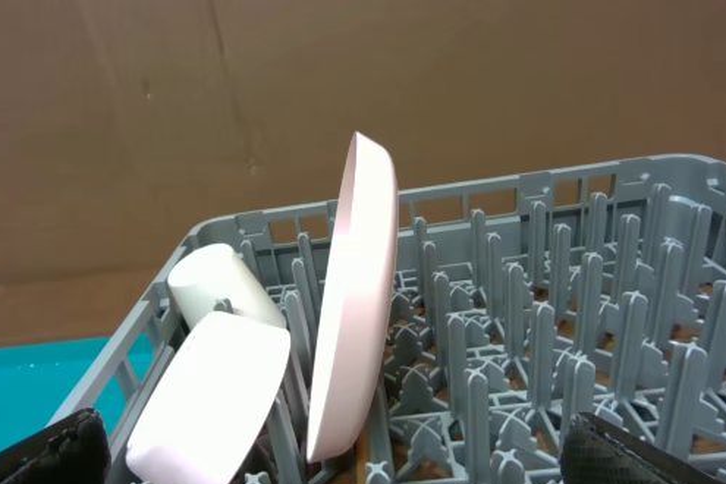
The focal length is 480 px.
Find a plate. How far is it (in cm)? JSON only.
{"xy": [358, 295], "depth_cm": 19.7}
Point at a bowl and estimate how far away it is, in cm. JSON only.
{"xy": [211, 395], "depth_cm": 24.3}
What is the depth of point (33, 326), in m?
0.570
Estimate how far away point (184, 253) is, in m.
0.424
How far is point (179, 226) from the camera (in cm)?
63.9
